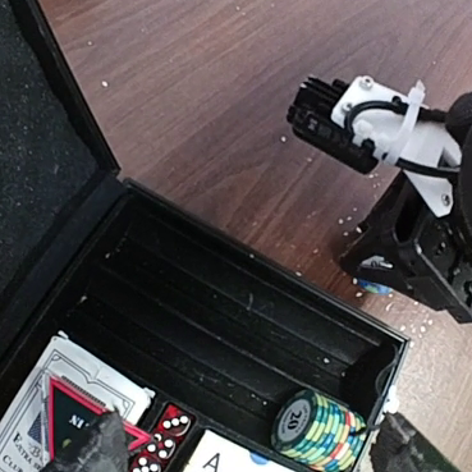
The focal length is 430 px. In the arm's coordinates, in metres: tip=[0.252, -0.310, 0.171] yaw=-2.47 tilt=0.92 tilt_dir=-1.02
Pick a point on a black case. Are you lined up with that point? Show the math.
Black case: at (211, 325)
Where the gripper would land if it went straight down: (208, 429)
Error right in the picture: about 0.000 m
Error up in the picture: about 0.061 m
Picture right, in the arm's axes = (cos(yaw), sin(yaw)) = (cos(-2.47), sin(-2.47)) = (-0.783, -0.622)
Picture up, in the arm's axes = (-sin(yaw), cos(yaw)) = (0.622, -0.783)
Move = error right * picture right + error up * picture up = 0.000 * (-0.783, -0.622) + 0.061 * (0.622, -0.783) = (0.038, -0.048) m
Target = tip + move = (0.252, -0.310) + (0.038, -0.048) = (0.290, -0.358) m
Distance to move = sqrt(0.038^2 + (-0.048)^2) = 0.061 m
Lined up (within 0.02 m)? 0.061 >= 0.02, so no
